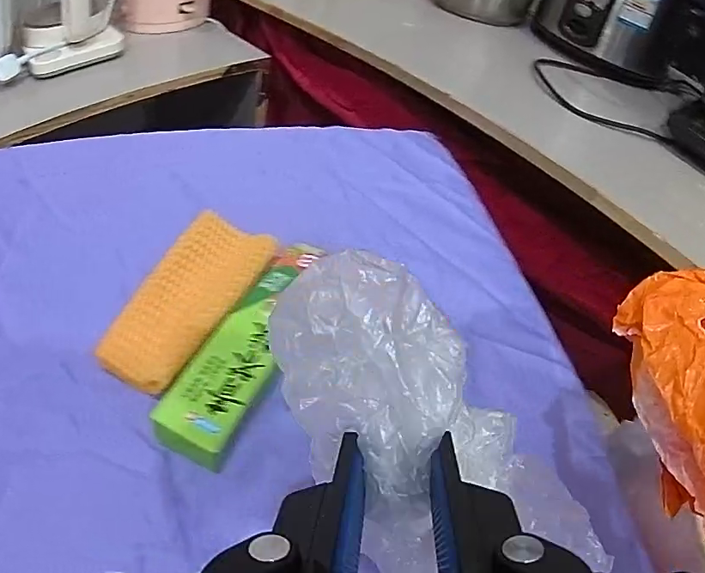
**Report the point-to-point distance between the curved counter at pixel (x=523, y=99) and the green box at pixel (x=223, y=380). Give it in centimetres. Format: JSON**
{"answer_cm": 47.4}

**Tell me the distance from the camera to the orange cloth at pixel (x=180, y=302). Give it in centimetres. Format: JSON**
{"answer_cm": 31.5}

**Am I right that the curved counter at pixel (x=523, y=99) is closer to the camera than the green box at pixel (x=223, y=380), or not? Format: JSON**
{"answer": false}

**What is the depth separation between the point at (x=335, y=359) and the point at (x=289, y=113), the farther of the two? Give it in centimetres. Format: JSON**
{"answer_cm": 61.2}

